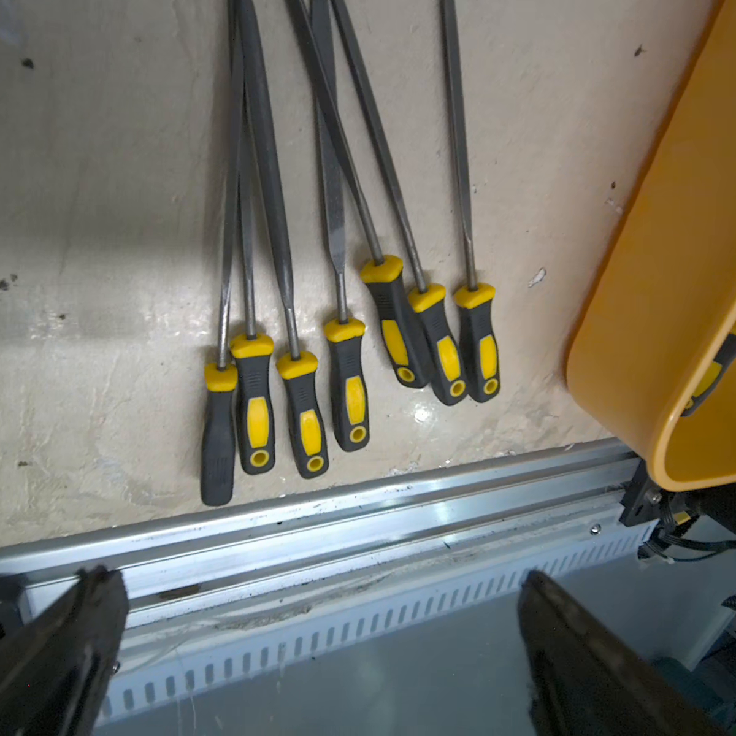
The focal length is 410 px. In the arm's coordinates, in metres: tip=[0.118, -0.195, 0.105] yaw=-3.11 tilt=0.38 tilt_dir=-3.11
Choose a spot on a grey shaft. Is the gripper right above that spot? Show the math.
Grey shaft: pixel (365, 95)
Spot straight below the gripper: (246, 404)
Gap right in the picture ≈ 0.051 m
Gap up in the picture ≈ 0.099 m
Picture right, in the arm's axes = (cos(yaw), sin(yaw)) = (cos(-3.11), sin(-3.11)) = (-1.000, -0.032)
Picture up, in the arm's axes = (-sin(yaw), cos(yaw)) = (0.032, -1.000)
Move = gap right * picture right + gap up * picture up = 0.051 * (-1.000, -0.032) + 0.099 * (0.032, -1.000) = (-0.048, -0.101) m
Target = tip + move = (0.118, -0.195) + (-0.048, -0.101) = (0.070, -0.296) m
Length of the move = sqrt((-0.048)^2 + (-0.101)^2) = 0.112 m
Lined up (within 0.02 m)? 0.112 >= 0.02, so no
